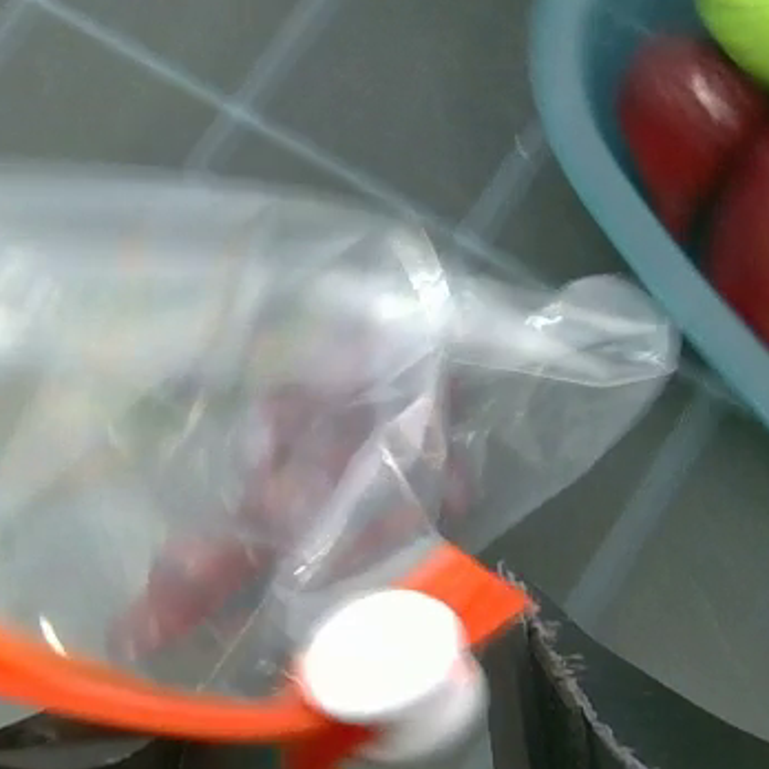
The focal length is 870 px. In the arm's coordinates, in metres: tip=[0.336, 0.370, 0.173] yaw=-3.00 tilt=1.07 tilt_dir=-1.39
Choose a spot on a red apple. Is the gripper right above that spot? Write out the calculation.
Red apple: pixel (688, 107)
Going straight down, the gripper lands at: (428, 620)
Error right in the picture ≈ 0.084 m
Error up in the picture ≈ 0.159 m
Picture right, in the arm's axes = (cos(yaw), sin(yaw)) = (cos(-3.00), sin(-3.00)) = (-0.990, -0.141)
Picture up, in the arm's axes = (-sin(yaw), cos(yaw)) = (0.141, -0.990)
Move = error right × picture right + error up × picture up = 0.084 × (-0.990, -0.141) + 0.159 × (0.141, -0.990) = (-0.061, -0.169) m
New position = tip + move = (0.336, 0.370) + (-0.061, -0.169) = (0.275, 0.201) m
Length of the move = √((-0.061)² + (-0.169)²) = 0.180 m
Lined up (within 0.02 m)? 0.180 ≥ 0.02, so no
